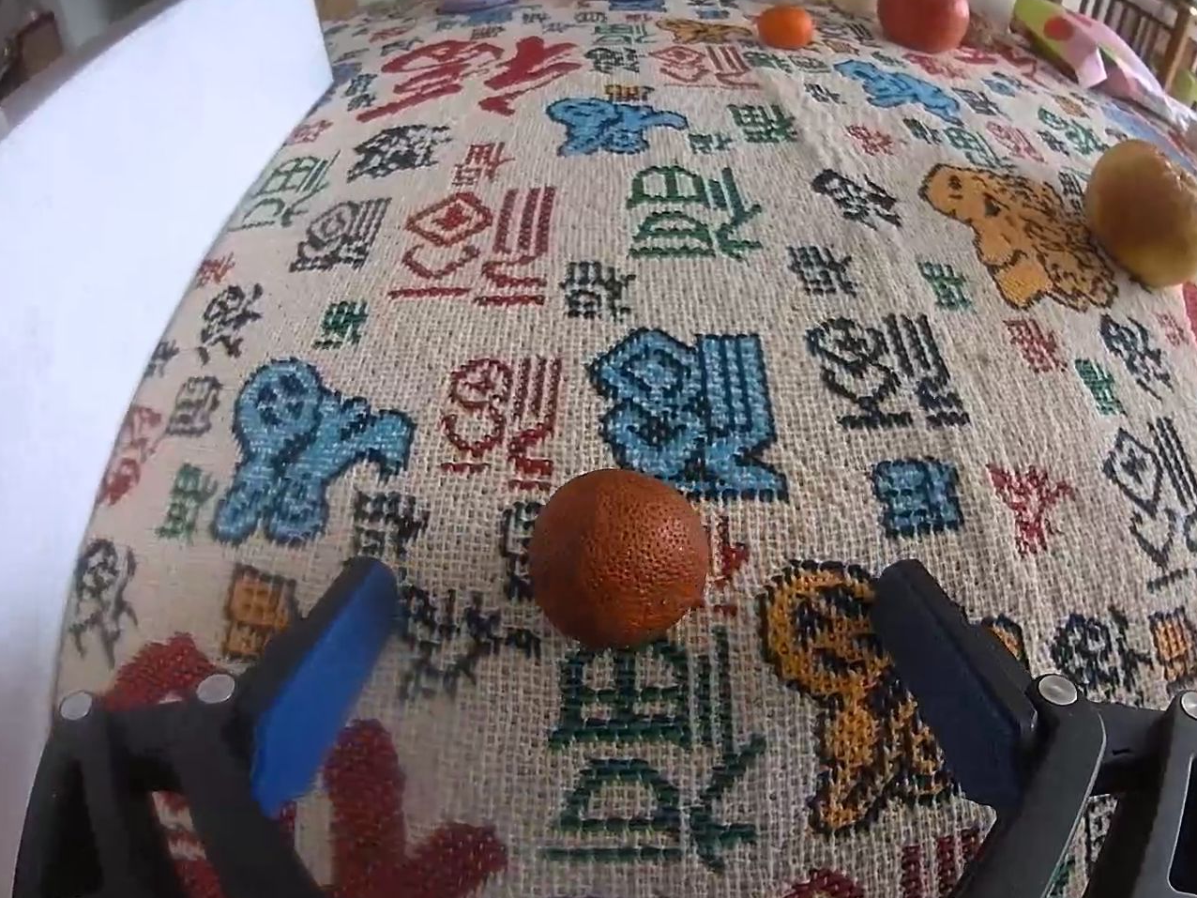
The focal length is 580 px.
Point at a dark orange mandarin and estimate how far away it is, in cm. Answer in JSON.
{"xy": [619, 557], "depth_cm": 9.1}
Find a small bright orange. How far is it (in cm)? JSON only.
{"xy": [786, 27], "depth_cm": 28.4}
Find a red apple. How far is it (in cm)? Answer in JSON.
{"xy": [922, 11], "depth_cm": 29.4}
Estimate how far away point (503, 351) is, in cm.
15.2
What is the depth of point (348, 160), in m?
0.22
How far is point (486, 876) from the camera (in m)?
0.08
